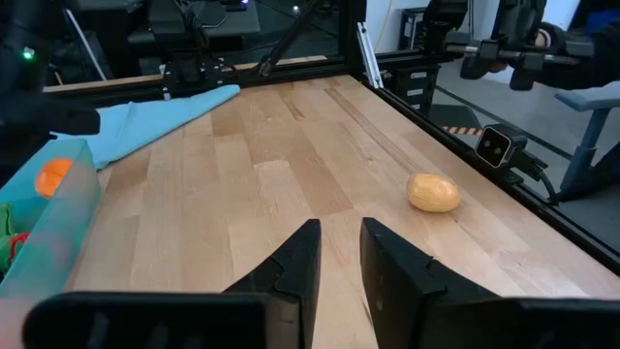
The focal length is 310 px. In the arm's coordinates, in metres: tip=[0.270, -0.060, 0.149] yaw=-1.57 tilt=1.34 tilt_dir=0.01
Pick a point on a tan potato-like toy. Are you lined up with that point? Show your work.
Tan potato-like toy: pixel (433, 195)
Going straight down, the gripper lands: below the image
Gap right in the image ≈ 0.115 m
Gap up in the image ≈ 0.190 m
Image right, in the arm's axes = (cos(yaw), sin(yaw)) = (cos(-1.57), sin(-1.57)) = (0.001, -1.000)
Image up, in the arm's axes = (-sin(yaw), cos(yaw)) = (1.000, 0.001)
Move = gap right · image right + gap up · image up = 0.115 · (0.001, -1.000) + 0.190 · (1.000, 0.001) = (0.190, -0.115) m
Goal = tip + move = (0.270, -0.060) + (0.190, -0.115) = (0.460, -0.175) m
Length of the move = √(0.190² + (-0.115)²) = 0.222 m
Lined up (within 0.02 m)? 0.222 ≥ 0.02, so no
